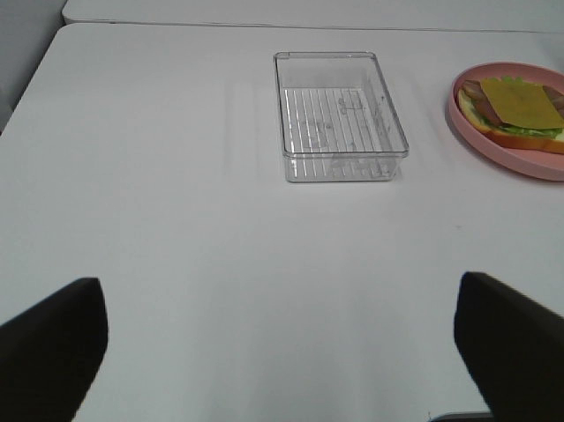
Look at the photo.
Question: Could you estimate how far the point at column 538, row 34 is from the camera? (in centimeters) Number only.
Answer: 71.1

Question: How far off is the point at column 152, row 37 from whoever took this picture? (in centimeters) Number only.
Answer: 64.6

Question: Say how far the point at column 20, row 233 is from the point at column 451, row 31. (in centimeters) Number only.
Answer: 67.6

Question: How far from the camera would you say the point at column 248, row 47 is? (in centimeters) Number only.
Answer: 64.5

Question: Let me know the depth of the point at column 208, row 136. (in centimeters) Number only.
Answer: 51.9

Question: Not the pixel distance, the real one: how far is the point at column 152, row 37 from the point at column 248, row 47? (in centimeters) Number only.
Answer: 14.5

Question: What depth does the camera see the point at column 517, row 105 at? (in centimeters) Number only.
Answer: 53.3

